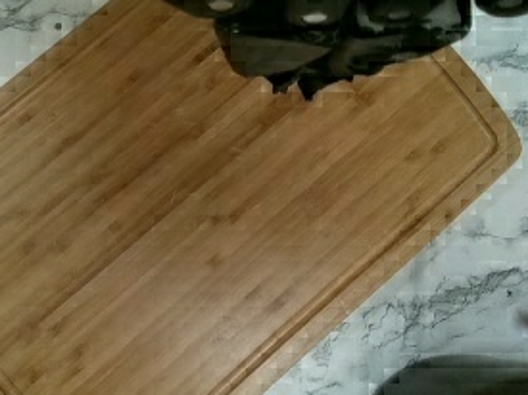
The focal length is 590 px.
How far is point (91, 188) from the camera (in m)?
0.436
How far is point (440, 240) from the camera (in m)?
0.425
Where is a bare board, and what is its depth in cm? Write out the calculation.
Position in the image: (154, 257)
Edges: (64, 39), (315, 344)
Size in the image = sqrt((315 - 64)^2 + (344 - 39)^2) = 395 px
Actual size: about 29.6 cm
Depth = focal length * actual size / size in the image = 590 * 29.6 / 395 = 44.2 cm
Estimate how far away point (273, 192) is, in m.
0.428
